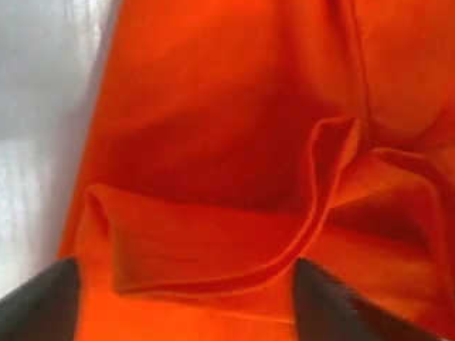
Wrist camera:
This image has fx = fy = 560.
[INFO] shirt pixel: (301, 70)
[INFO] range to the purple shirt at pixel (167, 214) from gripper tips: Not in view.
